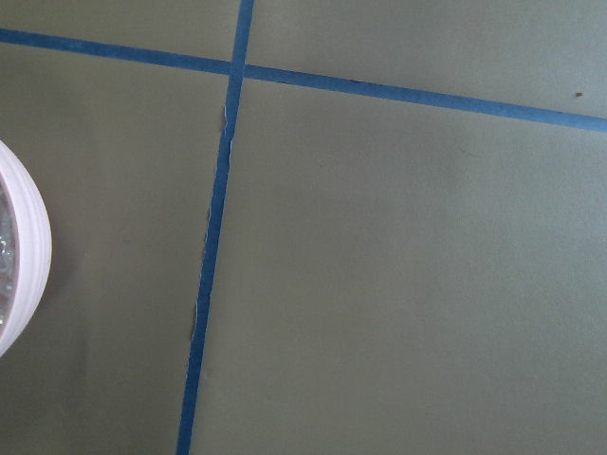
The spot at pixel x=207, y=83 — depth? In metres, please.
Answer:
Around 0.327 m.
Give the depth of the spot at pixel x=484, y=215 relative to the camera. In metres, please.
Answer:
Around 0.335 m.
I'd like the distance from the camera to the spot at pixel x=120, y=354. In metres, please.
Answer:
Around 0.328 m.
